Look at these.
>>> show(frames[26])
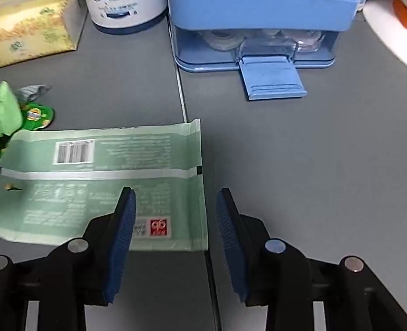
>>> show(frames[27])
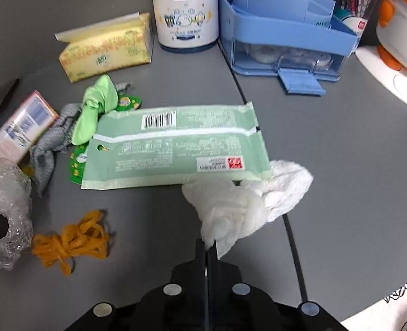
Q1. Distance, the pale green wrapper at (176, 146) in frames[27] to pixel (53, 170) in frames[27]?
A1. 12.9 cm

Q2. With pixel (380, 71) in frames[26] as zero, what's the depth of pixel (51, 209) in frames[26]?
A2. -7.4 cm

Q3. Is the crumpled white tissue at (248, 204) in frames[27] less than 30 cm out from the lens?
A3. yep

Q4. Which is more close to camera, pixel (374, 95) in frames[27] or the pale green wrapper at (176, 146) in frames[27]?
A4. the pale green wrapper at (176, 146) in frames[27]

